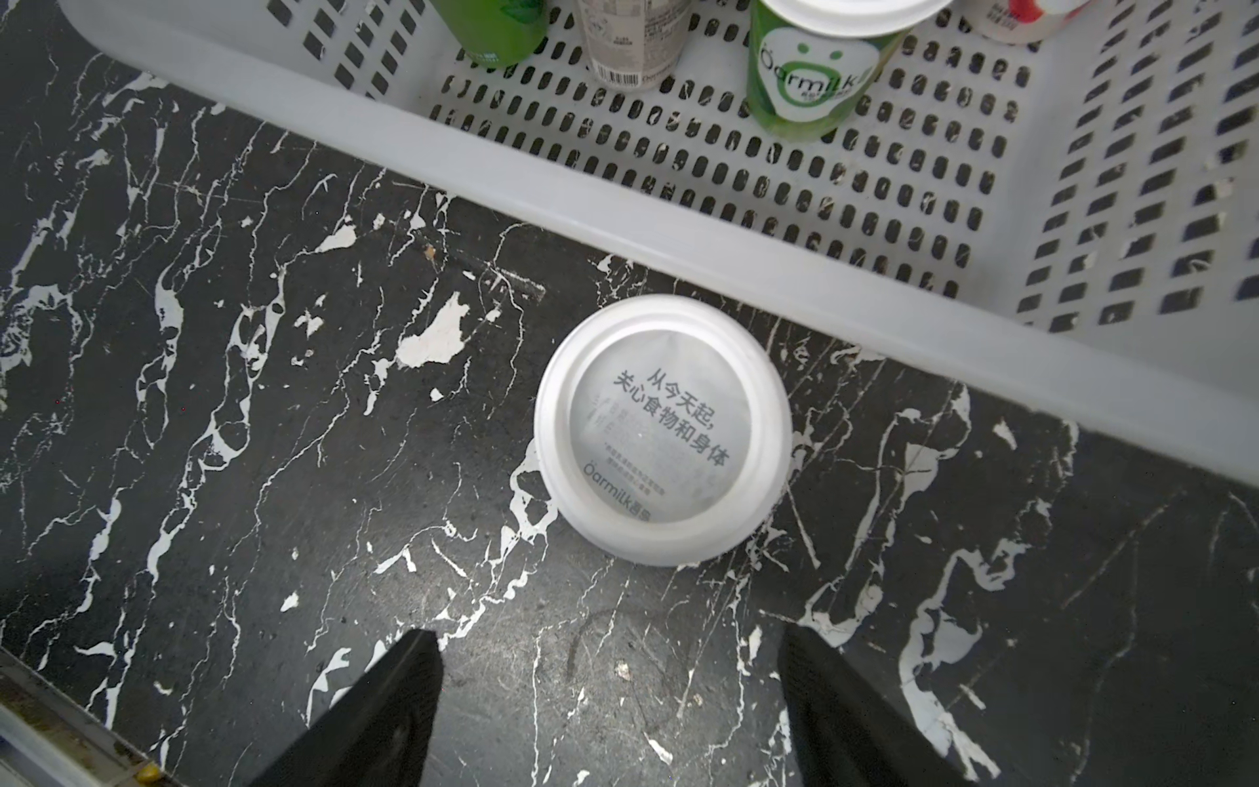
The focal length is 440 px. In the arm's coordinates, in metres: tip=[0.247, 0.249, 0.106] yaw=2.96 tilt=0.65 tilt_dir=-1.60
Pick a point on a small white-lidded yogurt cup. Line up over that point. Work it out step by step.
Small white-lidded yogurt cup: at (661, 414)
Spot straight below the gripper: (637, 569)
Error right in the picture ≈ 0.011 m
Error up in the picture ≈ 0.051 m
Picture right, in the arm's axes = (cos(yaw), sin(yaw)) = (cos(2.96), sin(2.96)) = (-0.984, 0.181)
Picture up, in the arm's axes = (-sin(yaw), cos(yaw)) = (-0.181, -0.984)
Move = error right · picture right + error up · picture up = 0.011 · (-0.984, 0.181) + 0.051 · (-0.181, -0.984) = (-0.020, -0.048) m
New position = tip + move = (0.247, 0.249) + (-0.020, -0.048) = (0.227, 0.201) m
Distance to move = √((-0.020)² + (-0.048)²) = 0.052 m
Lined up before moving (within 0.02 m)? 0.052 ≥ 0.02, so no
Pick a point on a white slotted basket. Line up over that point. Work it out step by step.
White slotted basket: at (1033, 181)
Spot straight below the gripper: (637, 569)
Error right in the picture ≈ 0.160 m
Error up in the picture ≈ 0.144 m
Picture right, in the arm's axes = (cos(yaw), sin(yaw)) = (cos(2.96), sin(2.96)) = (-0.984, 0.181)
Picture up, in the arm's axes = (-sin(yaw), cos(yaw)) = (-0.181, -0.984)
Move = error right · picture right + error up · picture up = 0.160 · (-0.984, 0.181) + 0.144 · (-0.181, -0.984) = (-0.184, -0.113) m
New position = tip + move = (0.247, 0.249) + (-0.184, -0.113) = (0.063, 0.136) m
Distance to move = √((-0.184)² + (-0.113)²) = 0.216 m
Lined up before moving (within 0.02 m)? 0.216 ≥ 0.02, so no
